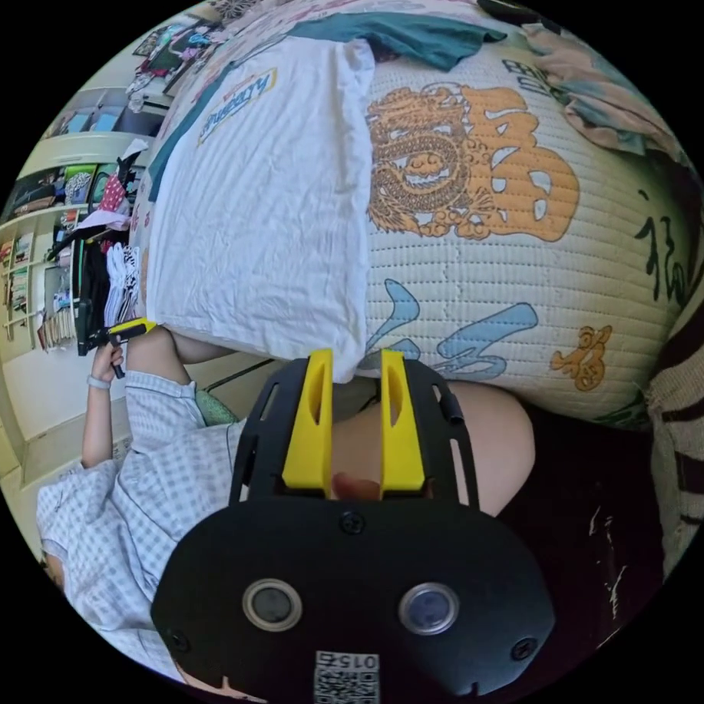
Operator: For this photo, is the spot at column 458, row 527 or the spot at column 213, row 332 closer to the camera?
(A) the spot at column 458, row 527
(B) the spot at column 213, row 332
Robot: (A) the spot at column 458, row 527
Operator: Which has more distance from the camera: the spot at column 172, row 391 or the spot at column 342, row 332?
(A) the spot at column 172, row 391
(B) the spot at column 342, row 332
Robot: (A) the spot at column 172, row 391
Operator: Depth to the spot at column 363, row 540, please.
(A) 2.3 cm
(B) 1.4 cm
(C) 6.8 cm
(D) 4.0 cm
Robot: (D) 4.0 cm
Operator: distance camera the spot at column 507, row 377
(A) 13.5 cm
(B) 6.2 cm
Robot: (A) 13.5 cm
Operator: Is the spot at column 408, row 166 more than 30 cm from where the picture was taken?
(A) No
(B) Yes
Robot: (A) No
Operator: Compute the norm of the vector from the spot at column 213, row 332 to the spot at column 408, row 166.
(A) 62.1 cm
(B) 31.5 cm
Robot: (B) 31.5 cm
